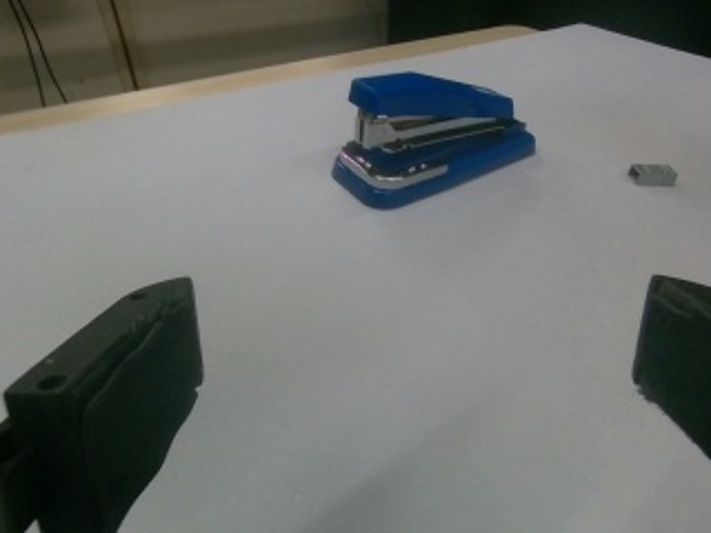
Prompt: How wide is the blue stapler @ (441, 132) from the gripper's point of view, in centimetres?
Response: ~6.2 cm

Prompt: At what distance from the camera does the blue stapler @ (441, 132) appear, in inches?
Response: ~11.1 in

